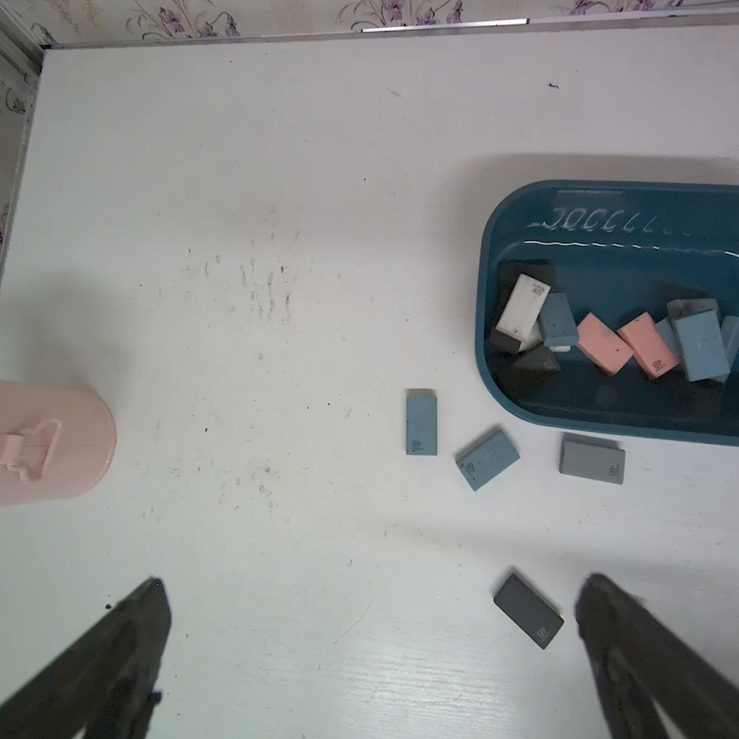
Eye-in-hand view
the dark eraser located at (515, 596) ahead of fingertips along the gripper's axis = 14.1 cm
forward gap from the jaw tips along the approach axis to the grey eraser located at (421, 401) = 22.7 cm
the dark eraser located at (515, 596) left-right relation to gripper = right
TCP lateral offset to the white eraser located at (520, 316) = 11.0 cm right
